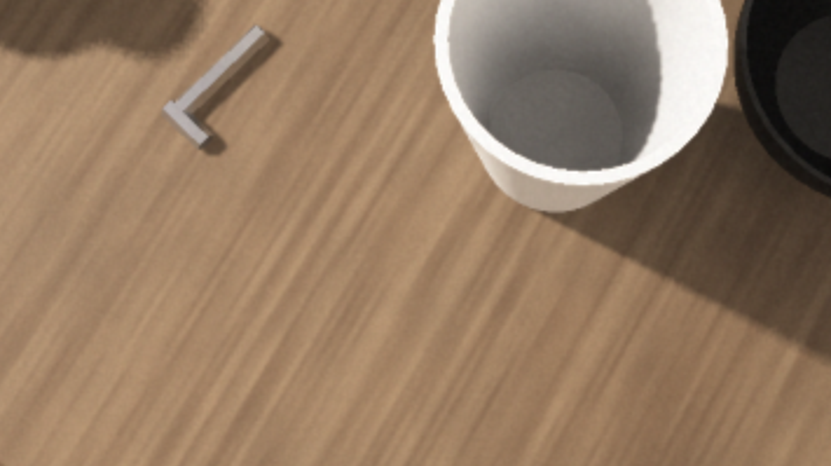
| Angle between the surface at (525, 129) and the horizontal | 0° |
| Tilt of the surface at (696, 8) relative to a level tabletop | 83° |
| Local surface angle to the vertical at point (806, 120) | 90° |
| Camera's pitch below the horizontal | 82° |
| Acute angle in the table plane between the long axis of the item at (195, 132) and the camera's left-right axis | 46° |
